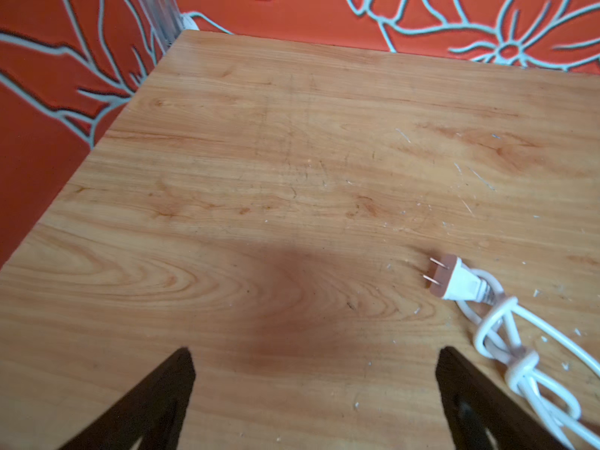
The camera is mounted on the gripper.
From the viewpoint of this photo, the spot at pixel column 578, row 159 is 24.5 centimetres away.
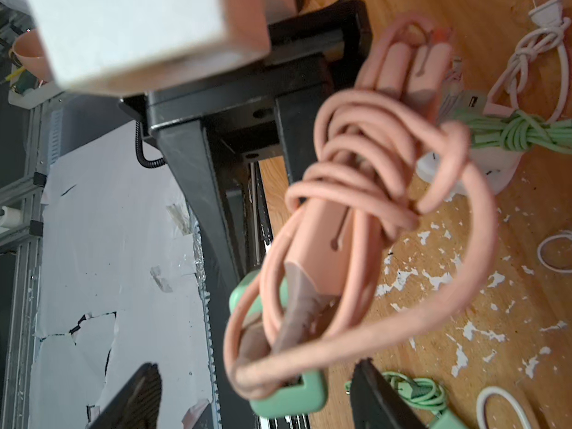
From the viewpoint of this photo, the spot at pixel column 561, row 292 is 34.7 centimetres away.
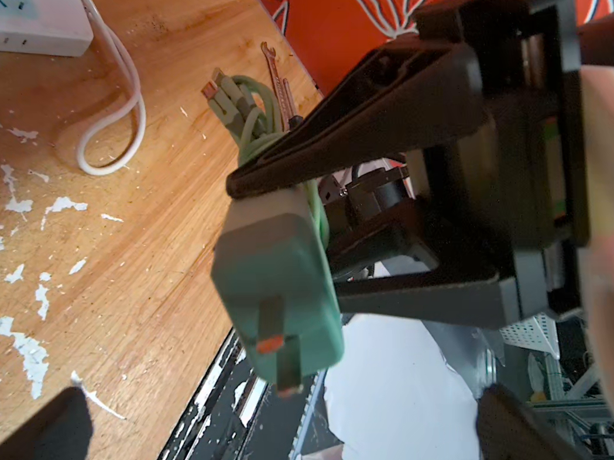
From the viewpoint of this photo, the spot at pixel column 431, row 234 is 15.6 centimetres away.
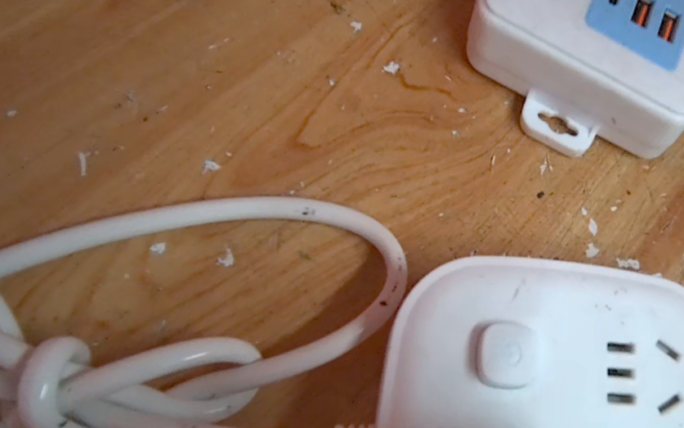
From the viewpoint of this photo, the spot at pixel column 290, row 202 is 17.9 centimetres away.
